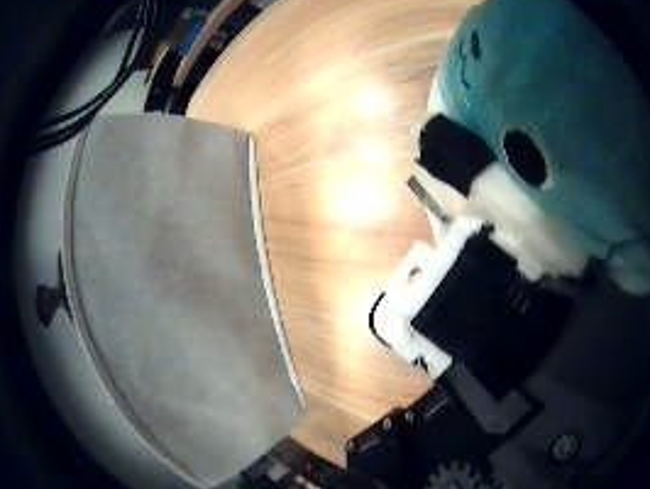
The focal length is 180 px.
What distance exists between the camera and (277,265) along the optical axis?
155mm

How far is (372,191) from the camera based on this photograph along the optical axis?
95mm

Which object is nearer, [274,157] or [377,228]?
[377,228]

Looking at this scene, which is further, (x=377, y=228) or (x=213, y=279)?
(x=213, y=279)

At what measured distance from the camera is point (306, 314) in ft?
0.463

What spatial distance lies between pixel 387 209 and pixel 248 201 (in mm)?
117

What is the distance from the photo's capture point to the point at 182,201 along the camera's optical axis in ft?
0.355

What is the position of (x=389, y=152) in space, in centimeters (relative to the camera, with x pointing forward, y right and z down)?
(8.6, 3.3, -4.8)

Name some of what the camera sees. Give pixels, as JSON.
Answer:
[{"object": "teal plush toy", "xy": [570, 125]}, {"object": "grey fabric container", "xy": [167, 309]}]

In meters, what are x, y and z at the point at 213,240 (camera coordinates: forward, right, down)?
(0.126, -0.083, -0.003)

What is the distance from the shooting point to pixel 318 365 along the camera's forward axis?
14.3 centimetres

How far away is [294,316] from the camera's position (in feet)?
0.497

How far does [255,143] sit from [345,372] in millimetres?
216

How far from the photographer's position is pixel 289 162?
5.18 inches

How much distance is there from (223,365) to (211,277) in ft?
0.226

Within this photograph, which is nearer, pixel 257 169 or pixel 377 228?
pixel 377 228

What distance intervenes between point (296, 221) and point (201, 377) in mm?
138

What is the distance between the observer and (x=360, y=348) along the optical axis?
0.372 feet
